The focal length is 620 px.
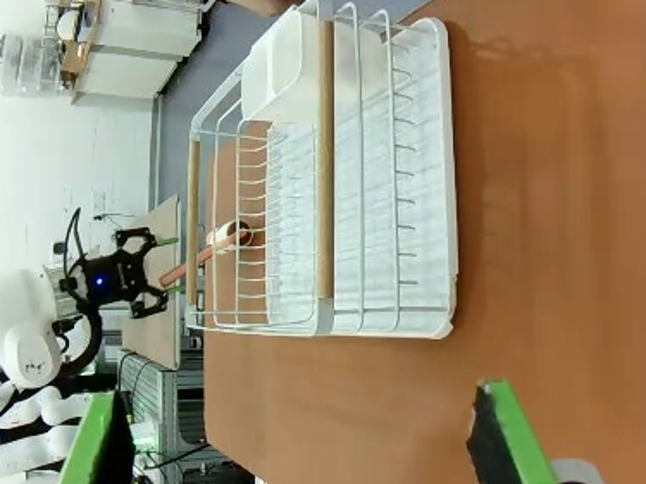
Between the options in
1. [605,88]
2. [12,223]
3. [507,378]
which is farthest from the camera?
[12,223]

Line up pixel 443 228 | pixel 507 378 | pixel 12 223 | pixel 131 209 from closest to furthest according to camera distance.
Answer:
pixel 507 378 → pixel 443 228 → pixel 12 223 → pixel 131 209

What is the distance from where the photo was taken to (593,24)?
1.388ft

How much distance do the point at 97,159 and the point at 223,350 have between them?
2784 mm

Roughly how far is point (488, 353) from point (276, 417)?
1.554 ft

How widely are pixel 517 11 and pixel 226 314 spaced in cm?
78.8

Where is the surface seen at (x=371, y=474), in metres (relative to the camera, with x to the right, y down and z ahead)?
(0.055, 0.262, 0.669)

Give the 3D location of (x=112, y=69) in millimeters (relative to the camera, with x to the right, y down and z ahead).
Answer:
(-1216, -1004, 3393)

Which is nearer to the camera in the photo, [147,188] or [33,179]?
[33,179]

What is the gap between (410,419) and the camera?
2.008 feet

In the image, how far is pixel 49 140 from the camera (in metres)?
3.40

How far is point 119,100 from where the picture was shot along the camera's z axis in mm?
3670

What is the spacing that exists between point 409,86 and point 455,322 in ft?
0.80

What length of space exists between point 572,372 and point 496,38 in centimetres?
29.2

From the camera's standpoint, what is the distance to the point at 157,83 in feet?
12.28

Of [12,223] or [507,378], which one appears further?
[12,223]

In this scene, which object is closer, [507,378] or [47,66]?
[507,378]

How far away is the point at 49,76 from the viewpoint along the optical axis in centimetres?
337.2

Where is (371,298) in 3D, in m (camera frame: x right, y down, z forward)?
(0.053, 0.062, 0.679)

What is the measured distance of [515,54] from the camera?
0.50 meters

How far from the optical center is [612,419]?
0.40 metres

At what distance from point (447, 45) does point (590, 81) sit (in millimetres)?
180

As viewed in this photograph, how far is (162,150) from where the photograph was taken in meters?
3.77
